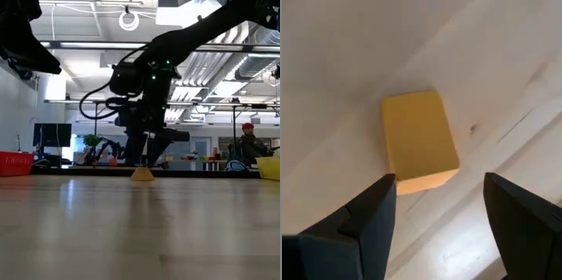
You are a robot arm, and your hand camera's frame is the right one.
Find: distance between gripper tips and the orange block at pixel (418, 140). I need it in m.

about 0.024 metres

